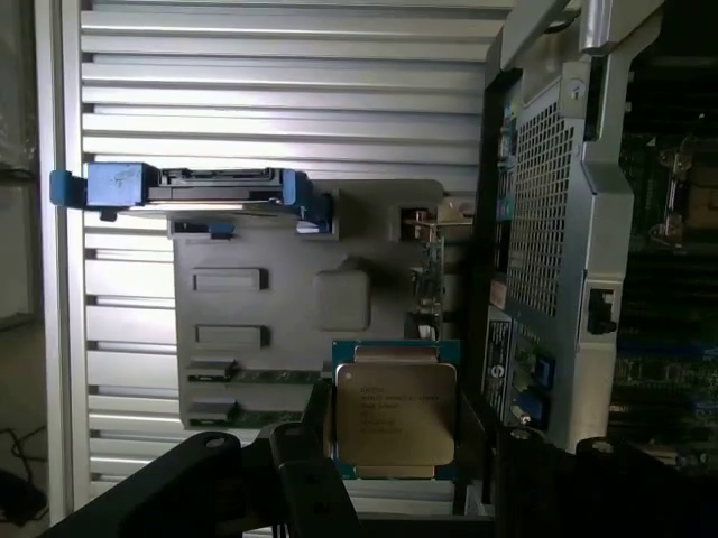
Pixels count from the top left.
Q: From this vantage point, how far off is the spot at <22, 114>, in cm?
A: Roughly 105.6 centimetres.
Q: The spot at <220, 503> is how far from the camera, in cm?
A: Roughly 9.4 centimetres.
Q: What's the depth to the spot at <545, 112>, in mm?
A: Roughly 242 millimetres.
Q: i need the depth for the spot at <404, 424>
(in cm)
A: Roughly 13.8 centimetres.
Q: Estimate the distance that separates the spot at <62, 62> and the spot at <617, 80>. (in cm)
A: Roughly 40.8 centimetres.
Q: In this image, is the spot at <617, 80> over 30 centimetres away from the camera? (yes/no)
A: No.
